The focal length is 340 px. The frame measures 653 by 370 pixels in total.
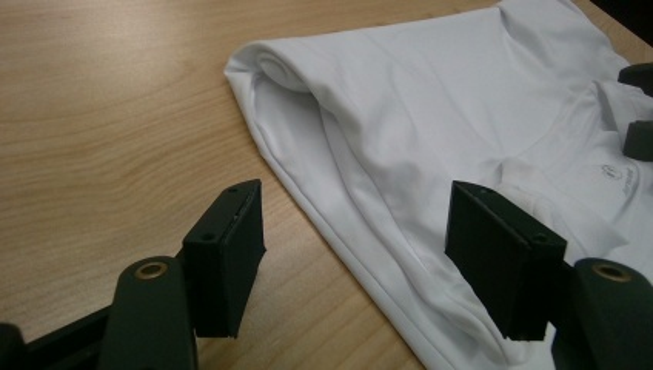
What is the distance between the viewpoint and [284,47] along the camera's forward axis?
5.21 inches

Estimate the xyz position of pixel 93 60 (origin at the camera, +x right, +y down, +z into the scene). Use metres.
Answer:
(-0.097, -0.052, 0.138)

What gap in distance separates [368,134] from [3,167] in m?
0.125

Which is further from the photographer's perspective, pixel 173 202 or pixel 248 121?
pixel 248 121

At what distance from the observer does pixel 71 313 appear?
92mm

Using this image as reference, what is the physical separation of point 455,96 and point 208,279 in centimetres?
17.2

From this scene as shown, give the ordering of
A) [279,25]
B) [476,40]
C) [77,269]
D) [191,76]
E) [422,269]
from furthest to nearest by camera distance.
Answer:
[476,40], [279,25], [191,76], [422,269], [77,269]

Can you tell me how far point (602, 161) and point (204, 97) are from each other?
0.719 feet

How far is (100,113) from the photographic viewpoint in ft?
0.413

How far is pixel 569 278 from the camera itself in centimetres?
6.4

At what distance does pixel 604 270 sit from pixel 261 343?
3.44 inches

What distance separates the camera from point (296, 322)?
10.6 cm

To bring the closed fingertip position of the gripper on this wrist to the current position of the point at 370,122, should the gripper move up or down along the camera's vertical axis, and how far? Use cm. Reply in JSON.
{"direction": "up", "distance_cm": 3.3}

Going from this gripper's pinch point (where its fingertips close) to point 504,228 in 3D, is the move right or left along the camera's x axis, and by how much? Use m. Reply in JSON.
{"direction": "right", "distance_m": 0.029}

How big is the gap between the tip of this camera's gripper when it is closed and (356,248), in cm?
2.0

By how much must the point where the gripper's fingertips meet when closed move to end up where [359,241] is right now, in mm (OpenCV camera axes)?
(3, 14, 14)

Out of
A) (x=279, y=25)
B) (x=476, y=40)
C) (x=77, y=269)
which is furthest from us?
(x=476, y=40)

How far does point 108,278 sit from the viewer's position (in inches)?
3.88

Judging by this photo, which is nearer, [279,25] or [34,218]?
[34,218]

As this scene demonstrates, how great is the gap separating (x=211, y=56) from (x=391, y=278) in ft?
0.420

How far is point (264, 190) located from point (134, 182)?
45mm

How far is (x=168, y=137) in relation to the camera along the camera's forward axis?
128mm

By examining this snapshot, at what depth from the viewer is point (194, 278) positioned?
67 millimetres

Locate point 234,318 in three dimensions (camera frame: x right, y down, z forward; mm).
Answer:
(-19, 28, 70)

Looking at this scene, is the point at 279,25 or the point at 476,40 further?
the point at 476,40

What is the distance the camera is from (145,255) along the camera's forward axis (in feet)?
0.343

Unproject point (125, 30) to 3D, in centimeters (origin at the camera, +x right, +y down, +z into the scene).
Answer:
(-9.2, -7.1, 15.1)
